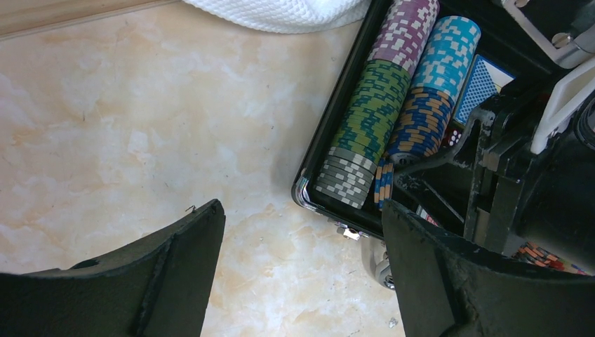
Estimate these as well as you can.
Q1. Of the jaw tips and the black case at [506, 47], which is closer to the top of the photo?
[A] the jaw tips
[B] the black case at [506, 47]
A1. B

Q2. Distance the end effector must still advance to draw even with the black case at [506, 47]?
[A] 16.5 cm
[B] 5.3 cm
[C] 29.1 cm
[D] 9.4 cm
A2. A

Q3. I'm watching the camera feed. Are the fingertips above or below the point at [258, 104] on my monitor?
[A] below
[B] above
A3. A

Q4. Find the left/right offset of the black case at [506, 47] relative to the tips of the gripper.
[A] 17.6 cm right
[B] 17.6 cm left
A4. A

